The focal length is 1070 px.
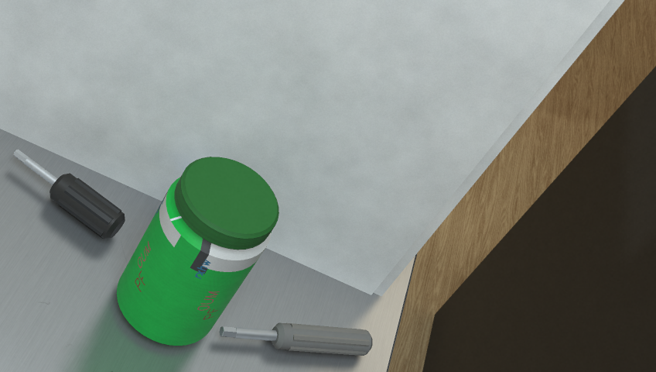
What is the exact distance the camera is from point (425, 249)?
2.118m

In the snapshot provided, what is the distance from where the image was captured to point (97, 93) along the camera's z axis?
739 mm

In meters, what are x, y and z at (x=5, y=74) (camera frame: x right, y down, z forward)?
(-0.222, -0.077, 0.739)

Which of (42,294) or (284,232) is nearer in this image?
(42,294)

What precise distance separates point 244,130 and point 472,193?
161.7cm

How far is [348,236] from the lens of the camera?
2.614 feet

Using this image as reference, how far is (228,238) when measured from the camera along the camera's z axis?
0.637 m

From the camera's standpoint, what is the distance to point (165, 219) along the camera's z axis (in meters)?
0.653

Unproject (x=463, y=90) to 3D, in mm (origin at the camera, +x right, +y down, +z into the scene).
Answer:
(89, -62, 699)

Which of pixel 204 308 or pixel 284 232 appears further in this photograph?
pixel 284 232

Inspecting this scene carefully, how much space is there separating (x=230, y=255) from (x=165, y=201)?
52 millimetres

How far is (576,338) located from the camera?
135.8cm

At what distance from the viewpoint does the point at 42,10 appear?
2.298ft

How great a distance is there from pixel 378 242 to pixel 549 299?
2.542 ft

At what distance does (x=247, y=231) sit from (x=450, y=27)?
0.180 m

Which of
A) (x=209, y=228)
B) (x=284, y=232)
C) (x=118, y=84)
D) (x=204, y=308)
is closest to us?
(x=209, y=228)

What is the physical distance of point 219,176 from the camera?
663 millimetres
